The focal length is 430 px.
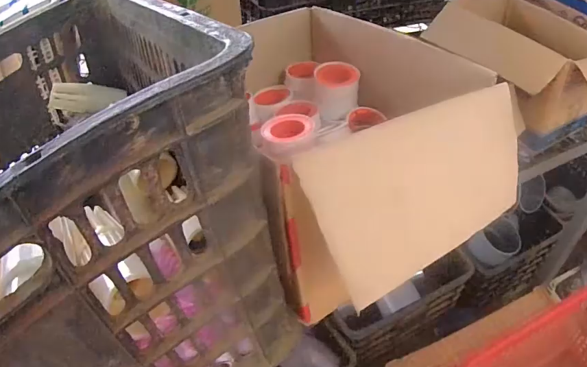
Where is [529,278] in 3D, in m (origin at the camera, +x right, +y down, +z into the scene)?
(0.715, 0.281, 1.132)

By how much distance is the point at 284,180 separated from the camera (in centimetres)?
28.1

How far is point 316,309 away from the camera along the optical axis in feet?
1.245

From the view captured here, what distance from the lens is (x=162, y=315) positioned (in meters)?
0.263

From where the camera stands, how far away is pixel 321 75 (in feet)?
1.653

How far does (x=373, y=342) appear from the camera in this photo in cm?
90.5

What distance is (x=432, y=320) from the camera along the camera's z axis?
978 mm

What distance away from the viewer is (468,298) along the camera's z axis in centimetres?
100.8

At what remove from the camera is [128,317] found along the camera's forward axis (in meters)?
0.229

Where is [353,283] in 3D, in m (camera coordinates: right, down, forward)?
(0.039, 0.067, 0.279)

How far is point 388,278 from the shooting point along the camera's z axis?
0.961ft
